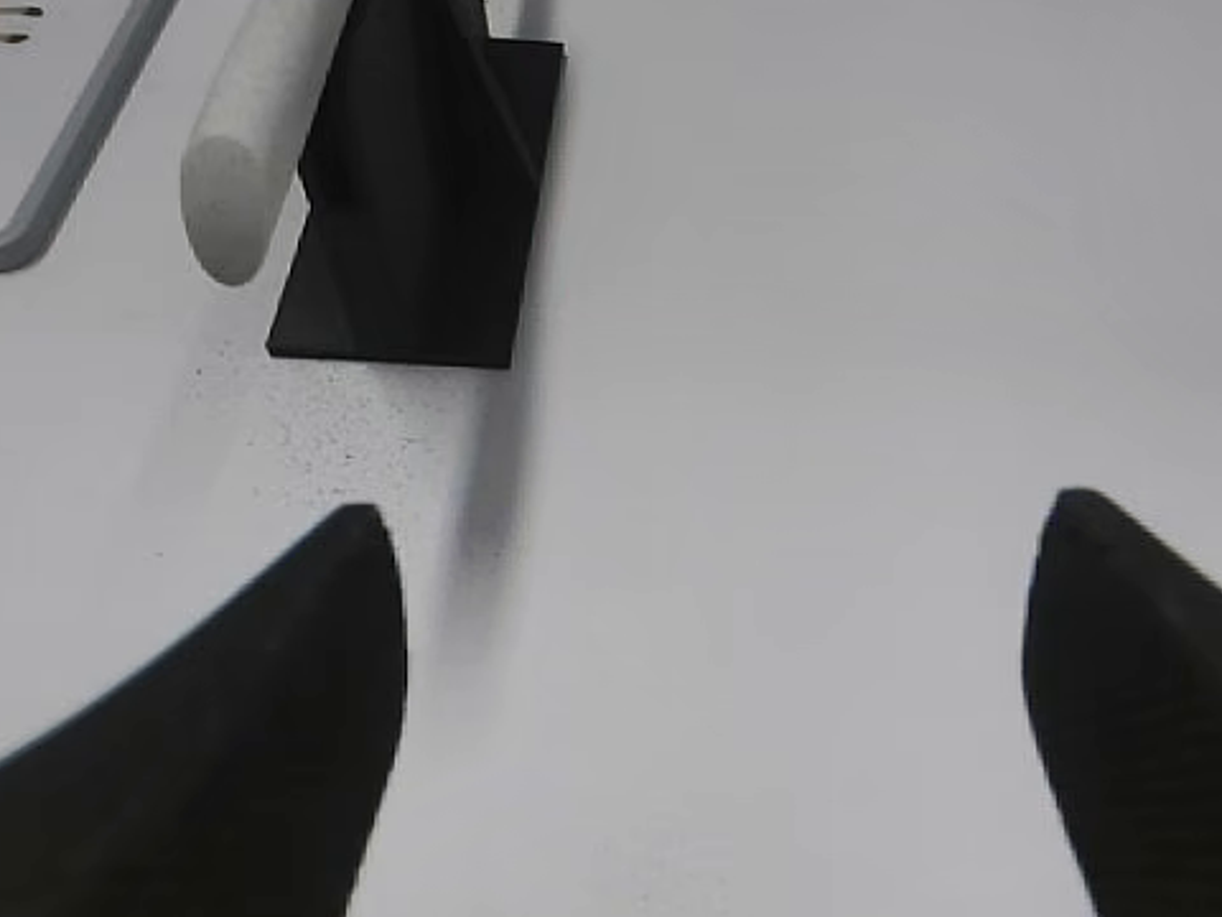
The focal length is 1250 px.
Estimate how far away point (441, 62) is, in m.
0.402
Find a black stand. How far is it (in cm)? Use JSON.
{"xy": [423, 154], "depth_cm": 39.5}
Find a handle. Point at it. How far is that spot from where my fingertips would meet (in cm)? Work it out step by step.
Where the fingertips would meet: pixel (726, 599), depth: about 12.1 cm
Handle: pixel (255, 118), depth: about 26.8 cm
Ahead = object depth - fingertip depth = 26.8 - 12.1 = 14.7 cm
Right of the fingertips: about -10.2 cm
Down from the fingertips: about -7.2 cm
Distance = sqrt(ahead^2 + right^2 + down^2) = sqrt(14.7^2 + (-10.2)^2 + (-7.2)^2) = 19.3 cm
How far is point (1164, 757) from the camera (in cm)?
9.1
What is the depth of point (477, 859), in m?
0.323
